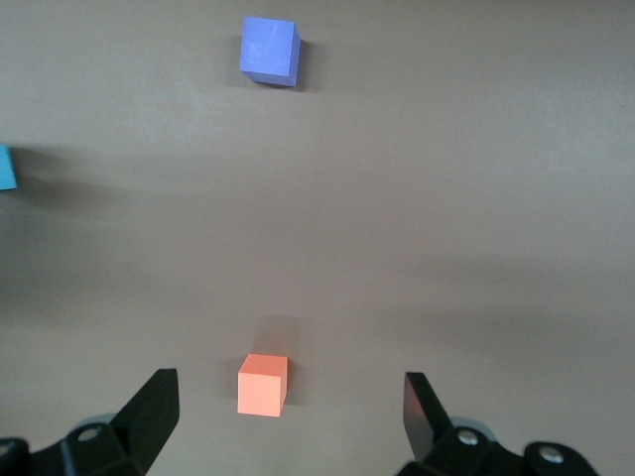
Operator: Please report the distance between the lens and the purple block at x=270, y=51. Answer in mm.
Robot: Estimated at 445 mm.
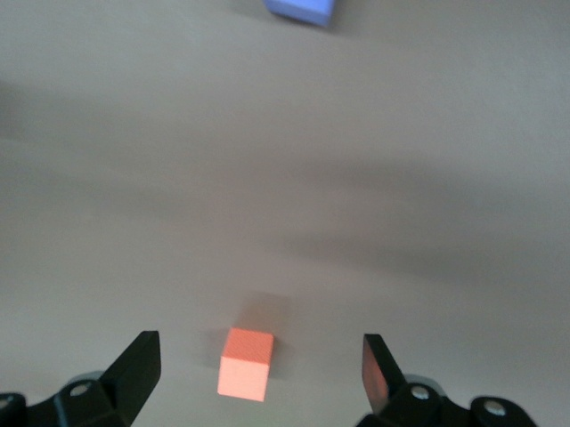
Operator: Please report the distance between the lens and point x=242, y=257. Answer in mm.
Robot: Estimated at 443 mm.
